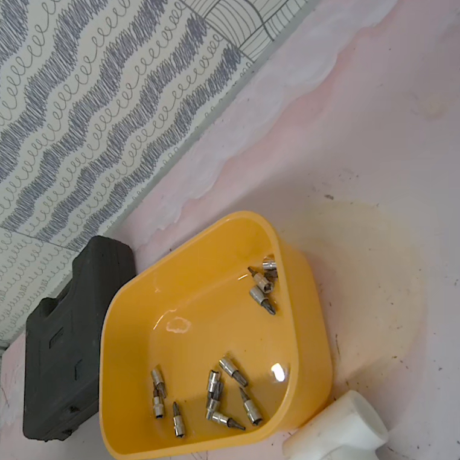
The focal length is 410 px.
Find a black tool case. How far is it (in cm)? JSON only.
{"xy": [64, 324], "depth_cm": 54.2}
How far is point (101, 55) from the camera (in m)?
0.45
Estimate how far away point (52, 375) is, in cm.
53.6
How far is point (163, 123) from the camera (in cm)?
53.3
